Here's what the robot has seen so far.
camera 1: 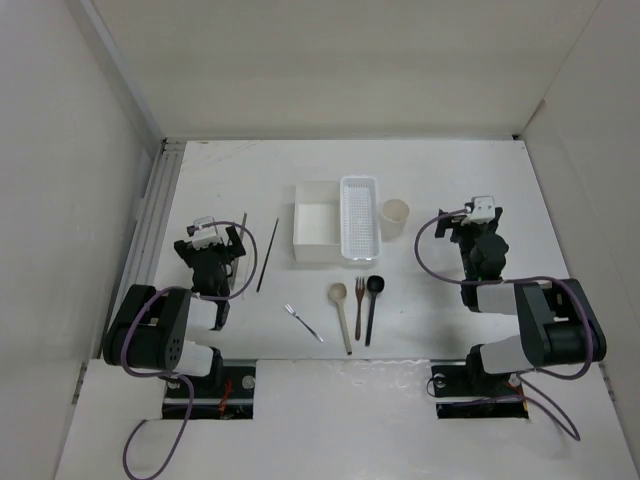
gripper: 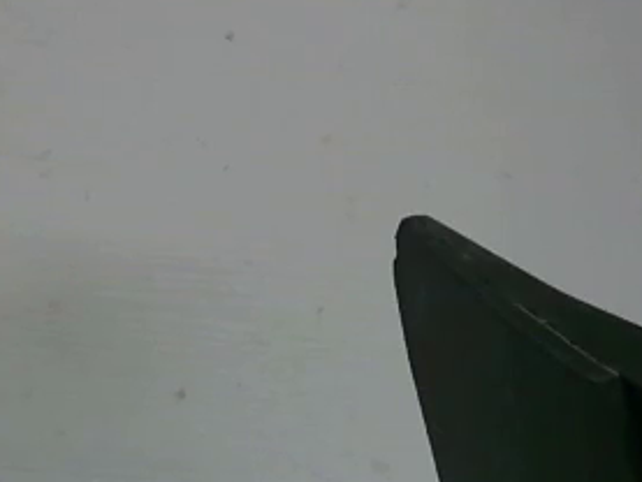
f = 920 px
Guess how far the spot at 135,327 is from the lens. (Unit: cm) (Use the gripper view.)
27.4 centimeters.
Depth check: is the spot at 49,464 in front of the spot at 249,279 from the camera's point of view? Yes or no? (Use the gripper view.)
Yes.
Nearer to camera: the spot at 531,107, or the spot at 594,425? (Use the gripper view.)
The spot at 594,425.
